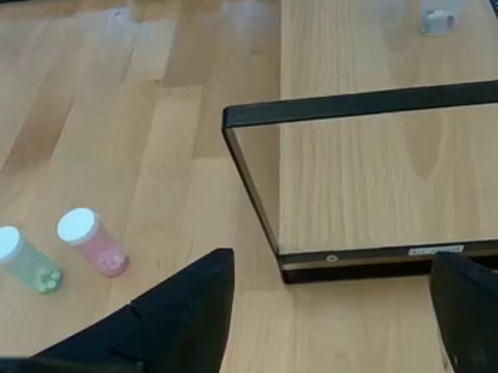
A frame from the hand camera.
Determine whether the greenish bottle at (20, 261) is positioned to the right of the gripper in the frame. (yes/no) no
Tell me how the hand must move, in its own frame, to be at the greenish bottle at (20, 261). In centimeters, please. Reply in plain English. Move 20.1 centimeters to the left, 9.7 centimeters down and 18.7 centimeters forward.
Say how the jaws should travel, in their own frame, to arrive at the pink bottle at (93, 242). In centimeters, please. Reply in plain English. The TCP reaches the pink bottle at (93, 242) after a tool-frame translation of 15.1 centimeters to the left, 8.6 centimeters down and 19.4 centimeters forward.
